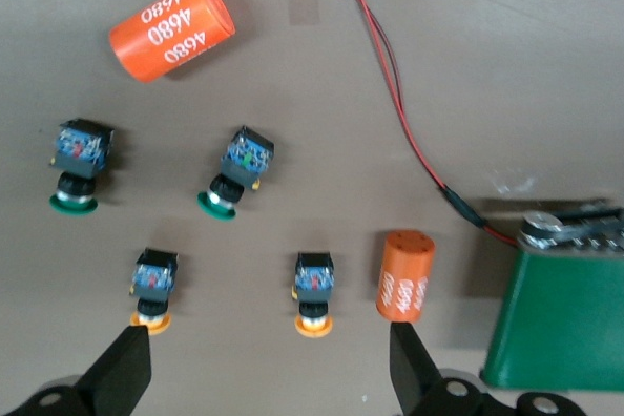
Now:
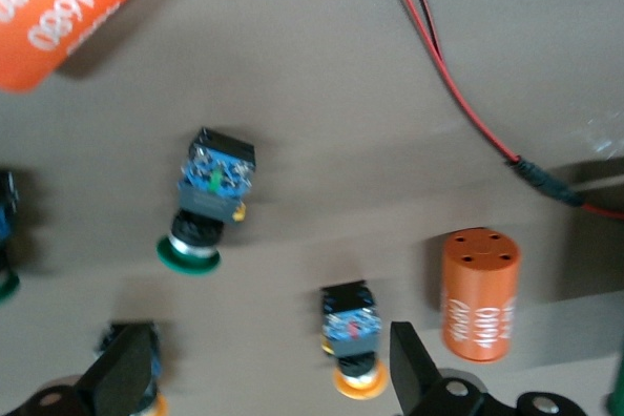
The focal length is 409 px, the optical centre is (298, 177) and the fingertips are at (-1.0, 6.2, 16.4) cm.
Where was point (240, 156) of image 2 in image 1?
[265, 147]
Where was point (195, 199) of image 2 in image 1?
[231, 168]
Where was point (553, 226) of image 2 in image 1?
[463, 239]
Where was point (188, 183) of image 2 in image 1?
[229, 157]
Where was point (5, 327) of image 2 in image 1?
[74, 236]
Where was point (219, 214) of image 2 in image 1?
[243, 182]
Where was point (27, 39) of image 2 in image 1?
[163, 55]
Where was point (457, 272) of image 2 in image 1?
[391, 253]
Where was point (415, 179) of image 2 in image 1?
[375, 187]
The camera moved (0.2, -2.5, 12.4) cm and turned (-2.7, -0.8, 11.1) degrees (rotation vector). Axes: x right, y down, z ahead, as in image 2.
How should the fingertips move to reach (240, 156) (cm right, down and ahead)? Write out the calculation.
In image 1: (265, 147)
Lens distortion: small
With the camera's turn undone = (265, 147) rotated by (2.7, 0.8, -11.1) degrees = (264, 134)
Shift in x = 264 − 240 = 24 px
Pixels from centre = 264 − 298 = -34 px
Depth = (focal length × move right − pixels from centre × move ahead) ÷ shift = (409 × 0.2 − (-34) × 12.4) ÷ 24 = (81.8 − (-421.6)) ÷ 24 = 503.4 ÷ 24 = 21.0 cm
Right of the camera = (x − centre x) × depth ÷ focal length = (240 − 298) × 21.0 ÷ 409 = -3.0 cm
Down from the camera = (y − centre y) × depth ÷ focal length = (156 − 177) × 21.0 ÷ 409 = -1.1 cm
Offset = (right, down, depth) − fingertips = (-3.0, -1.1, 21.0) − (-1.0, 6.2, 16.4) = (-2.0, -7.3, 4.6) cm
Would closing now pinch that exact spot? no
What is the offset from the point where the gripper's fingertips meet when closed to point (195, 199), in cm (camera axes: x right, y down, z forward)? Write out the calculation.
In image 1: (231, 168)
Lens distortion: small
With the camera's turn undone = (231, 168) rotated by (2.7, 0.8, -11.1) degrees = (234, 161)
Shift in x = 234 − 195 = 39 px
Pixels from centre = 234 − 298 = -64 px
Depth = (focal length × move right − pixels from centre × move ahead) ÷ shift = (409 × 0.2 − (-64) × 12.4) ÷ 39 = (81.8 − (-793.6)) ÷ 39 = 875.4 ÷ 39 = 22.4 cm
Right of the camera = (x − centre x) × depth ÷ focal length = (195 − 298) × 22.4 ÷ 409 = -5.6 cm
Down from the camera = (y − centre y) × depth ÷ focal length = (199 − 177) × 22.4 ÷ 409 = 1.2 cm
Offset = (right, down, depth) − fingertips = (-5.6, 1.2, 22.4) − (-1.0, 6.2, 16.4) = (-4.6, -5.0, 6.0) cm
Would closing now pinch that exact spot? no
